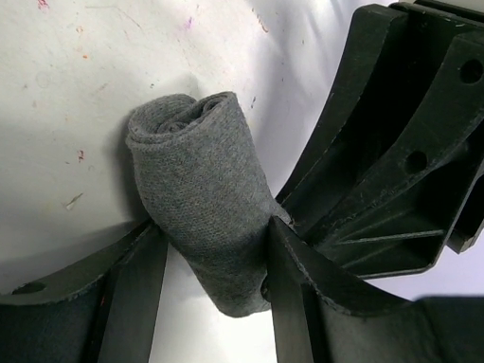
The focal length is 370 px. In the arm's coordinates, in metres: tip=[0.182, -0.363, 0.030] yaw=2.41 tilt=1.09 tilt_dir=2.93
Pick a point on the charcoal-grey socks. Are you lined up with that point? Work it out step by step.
Charcoal-grey socks: at (201, 187)
Going straight down, the gripper lands at: (175, 209)
Gap right in the image ≈ -0.022 m (as if seen from straight overhead; perspective puts the point's pixel right of the landing spot)
Gap up in the image ≈ 0.027 m
Image right, in the arm's axes = (cos(yaw), sin(yaw)) = (cos(2.41), sin(2.41)) = (-0.744, 0.668)
Image up, in the arm's axes = (-sin(yaw), cos(yaw)) = (-0.668, -0.744)
Move = gap right * image right + gap up * image up = -0.022 * (-0.744, 0.668) + 0.027 * (-0.668, -0.744) = (-0.002, -0.035) m
Goal = tip + move = (0.182, -0.363) + (-0.002, -0.035) = (0.180, -0.398) m
Length of the move = sqrt((-0.002)^2 + (-0.035)^2) = 0.035 m
Lined up (within 0.02 m)? 0.035 >= 0.02, so no
